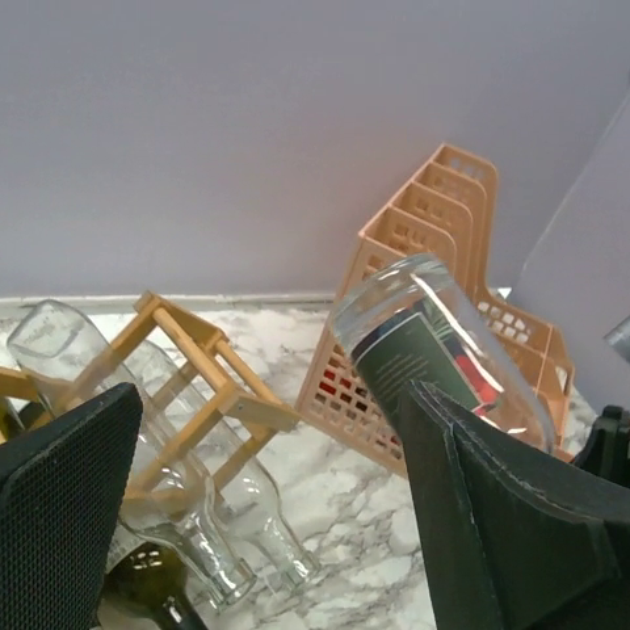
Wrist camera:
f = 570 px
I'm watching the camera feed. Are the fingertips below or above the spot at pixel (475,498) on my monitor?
above
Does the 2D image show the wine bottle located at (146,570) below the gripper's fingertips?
yes
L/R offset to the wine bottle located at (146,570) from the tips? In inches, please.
4.3 in to the left
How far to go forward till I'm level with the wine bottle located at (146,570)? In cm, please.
5.5 cm
